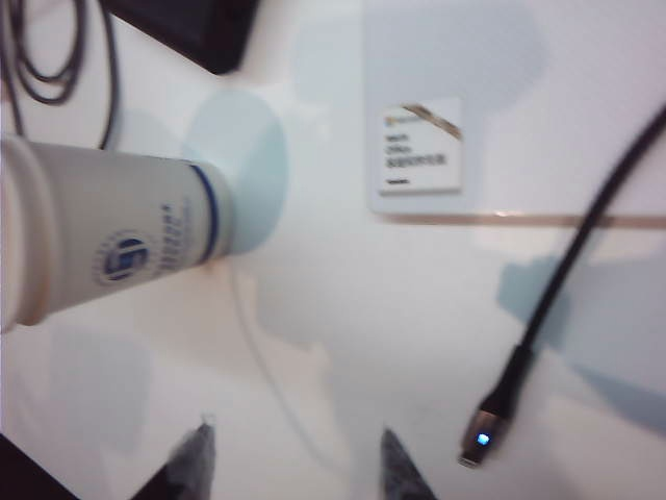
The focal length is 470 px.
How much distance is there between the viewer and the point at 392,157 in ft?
0.540

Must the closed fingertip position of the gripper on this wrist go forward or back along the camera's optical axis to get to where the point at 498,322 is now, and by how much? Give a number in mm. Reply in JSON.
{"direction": "forward", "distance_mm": 61}

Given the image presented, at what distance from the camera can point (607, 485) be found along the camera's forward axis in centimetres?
14.3

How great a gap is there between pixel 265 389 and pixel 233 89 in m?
0.144

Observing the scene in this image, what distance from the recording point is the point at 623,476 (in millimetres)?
140

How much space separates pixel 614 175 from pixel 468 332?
0.068 meters

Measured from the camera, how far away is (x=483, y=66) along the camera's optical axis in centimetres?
14.3

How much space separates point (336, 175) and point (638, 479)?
0.461 feet

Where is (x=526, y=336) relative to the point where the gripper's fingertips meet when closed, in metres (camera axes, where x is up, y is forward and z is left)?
(0.009, 0.053, -0.068)

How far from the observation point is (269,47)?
20.2cm

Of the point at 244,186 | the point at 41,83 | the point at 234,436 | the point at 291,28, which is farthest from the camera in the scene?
the point at 41,83

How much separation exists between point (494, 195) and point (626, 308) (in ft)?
0.159

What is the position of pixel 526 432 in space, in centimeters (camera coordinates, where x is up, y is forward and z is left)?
(-6.1, 15.6, -6.1)

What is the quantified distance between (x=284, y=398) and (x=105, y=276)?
0.098 m

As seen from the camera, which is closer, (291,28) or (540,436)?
(540,436)

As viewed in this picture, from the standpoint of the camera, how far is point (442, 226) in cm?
16.4

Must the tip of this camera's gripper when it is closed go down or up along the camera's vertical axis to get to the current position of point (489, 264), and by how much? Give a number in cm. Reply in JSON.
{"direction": "up", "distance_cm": 3.2}

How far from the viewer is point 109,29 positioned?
0.905 feet

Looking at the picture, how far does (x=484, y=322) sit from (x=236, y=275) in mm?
125

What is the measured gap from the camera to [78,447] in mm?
383

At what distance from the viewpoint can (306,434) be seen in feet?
0.721

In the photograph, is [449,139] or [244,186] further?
[244,186]

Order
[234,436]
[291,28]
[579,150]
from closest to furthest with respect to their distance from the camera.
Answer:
[579,150], [291,28], [234,436]

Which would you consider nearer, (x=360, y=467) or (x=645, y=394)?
(x=645, y=394)

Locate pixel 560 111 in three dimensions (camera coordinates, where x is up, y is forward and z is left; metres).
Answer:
(0.038, 0.132, -0.061)

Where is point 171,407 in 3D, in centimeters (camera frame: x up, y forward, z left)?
(-9.7, 28.8, 10.2)

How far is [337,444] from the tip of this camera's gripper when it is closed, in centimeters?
12.3
